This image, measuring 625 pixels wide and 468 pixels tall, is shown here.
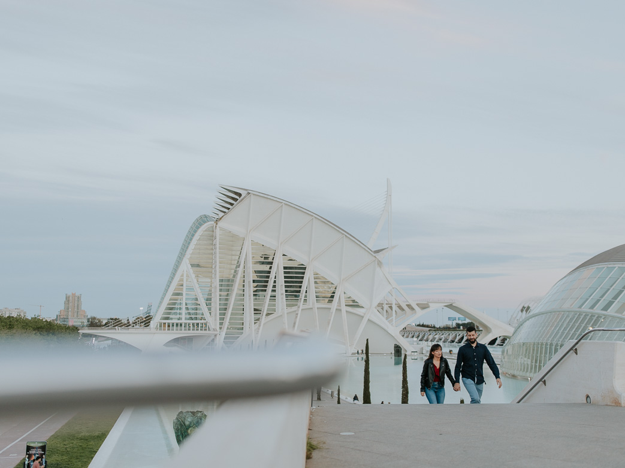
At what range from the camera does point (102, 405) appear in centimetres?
89

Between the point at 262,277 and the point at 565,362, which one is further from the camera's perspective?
the point at 262,277

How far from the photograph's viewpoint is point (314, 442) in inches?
249

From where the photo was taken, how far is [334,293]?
6055 cm

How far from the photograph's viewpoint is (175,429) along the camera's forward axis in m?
1.17

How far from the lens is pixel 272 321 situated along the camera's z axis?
203ft

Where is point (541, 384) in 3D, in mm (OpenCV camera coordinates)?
(4729, 3115, 12866)

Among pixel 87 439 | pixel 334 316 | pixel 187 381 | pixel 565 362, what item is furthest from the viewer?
pixel 334 316

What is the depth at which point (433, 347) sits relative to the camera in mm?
11091

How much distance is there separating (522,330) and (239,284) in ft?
119

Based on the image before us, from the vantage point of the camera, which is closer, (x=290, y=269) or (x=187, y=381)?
(x=187, y=381)

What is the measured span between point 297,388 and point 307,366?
0.04 metres

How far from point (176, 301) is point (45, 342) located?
63702 millimetres

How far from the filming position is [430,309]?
75566 mm

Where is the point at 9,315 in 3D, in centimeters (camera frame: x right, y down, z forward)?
(-205, 55, 424)

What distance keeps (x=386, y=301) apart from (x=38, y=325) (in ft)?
235

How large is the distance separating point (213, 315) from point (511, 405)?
176 ft

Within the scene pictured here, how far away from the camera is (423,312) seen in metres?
72.4

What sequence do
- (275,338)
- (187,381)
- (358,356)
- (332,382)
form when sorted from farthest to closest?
(358,356) → (275,338) → (332,382) → (187,381)

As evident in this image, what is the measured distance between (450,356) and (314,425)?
156 ft

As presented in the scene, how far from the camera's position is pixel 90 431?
3.83 feet

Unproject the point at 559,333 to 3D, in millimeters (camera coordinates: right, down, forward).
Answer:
(10424, 4179, 26223)

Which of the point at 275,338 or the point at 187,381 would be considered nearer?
the point at 187,381
